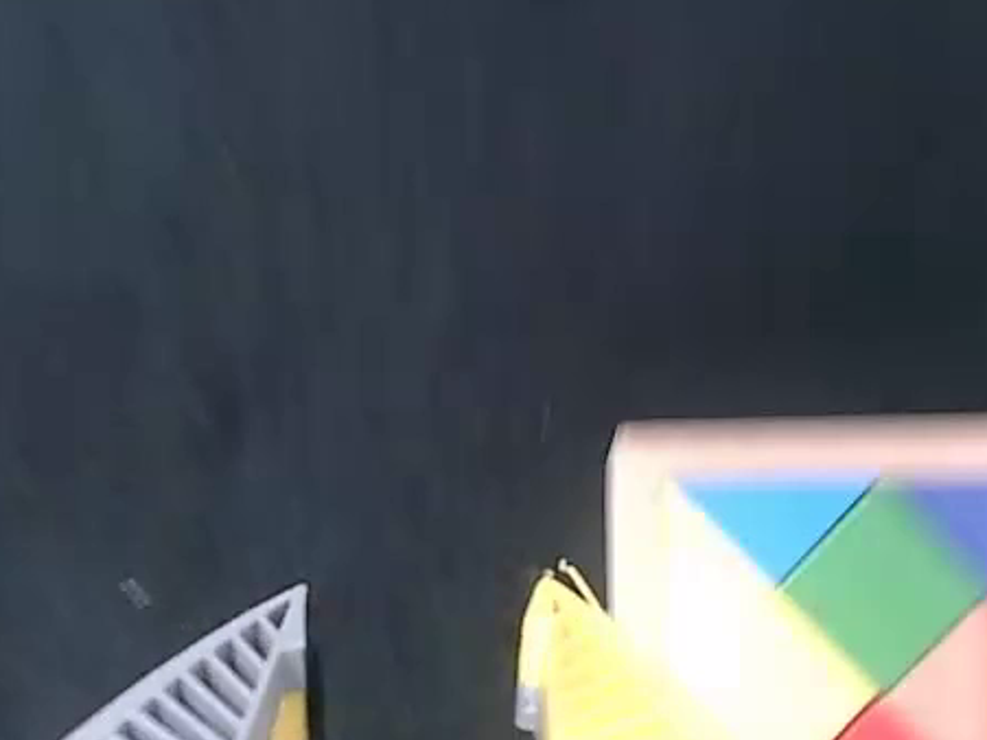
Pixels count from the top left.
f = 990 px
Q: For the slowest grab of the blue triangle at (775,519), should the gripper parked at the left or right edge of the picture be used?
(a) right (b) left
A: b
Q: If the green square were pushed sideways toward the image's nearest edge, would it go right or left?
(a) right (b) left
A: a
